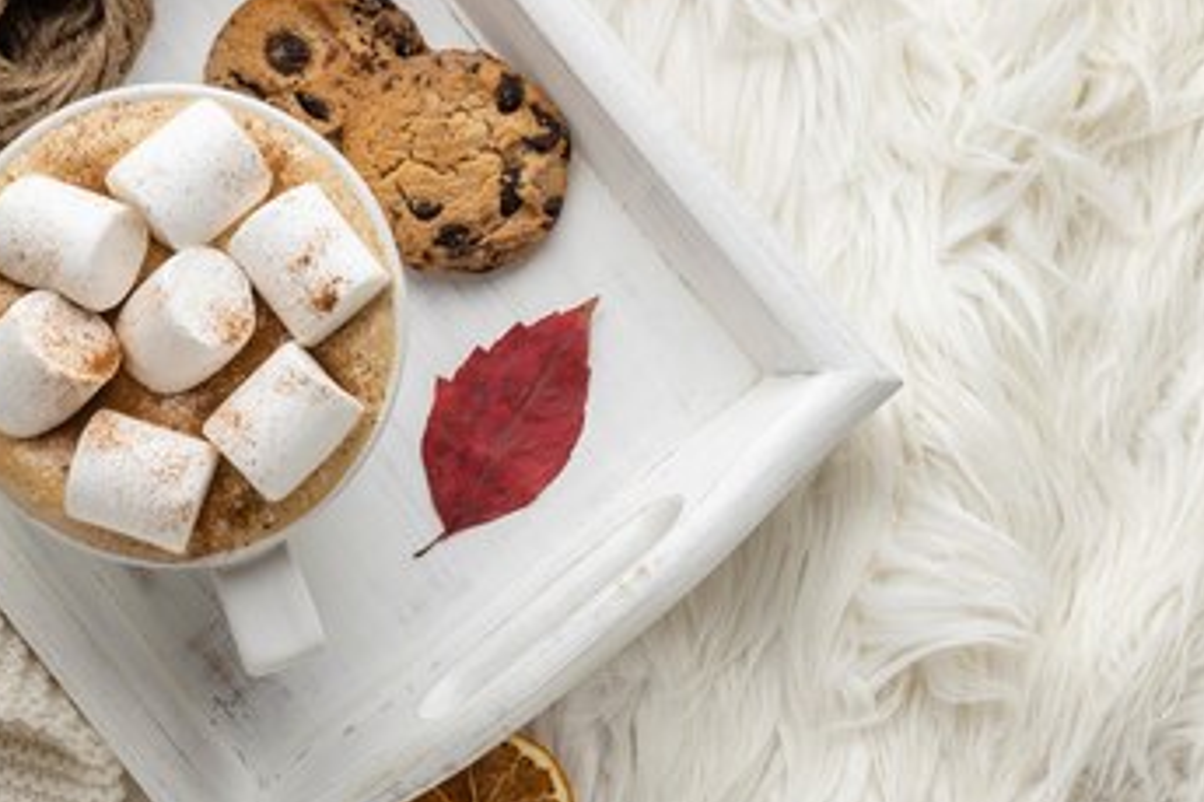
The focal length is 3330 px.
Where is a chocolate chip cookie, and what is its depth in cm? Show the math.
Pixel: (460, 159)
Edge pixels: (383, 68), (533, 243)
Span in the image = √((533 − 383)² + (243 − 68)²) = 230 px
Actual span ≈ 5.5 cm
Depth = focal length × actual span / span in the image = 3330 × 5.5 / 230 = 79.6 cm
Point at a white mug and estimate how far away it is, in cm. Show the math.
Pixel: (260, 562)
Edge pixels: (134, 85), (281, 667)
Span in the image = √((281 − 134)² + (667 − 85)²) = 600 px
Actual span ≈ 13.3 cm
Depth = focal length × actual span / span in the image = 3330 × 13.3 / 600 = 73.8 cm
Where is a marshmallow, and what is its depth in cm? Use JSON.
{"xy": [36, 365], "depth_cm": 70.4}
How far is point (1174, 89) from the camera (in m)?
0.816
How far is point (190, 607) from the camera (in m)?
0.796
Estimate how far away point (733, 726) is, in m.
0.807
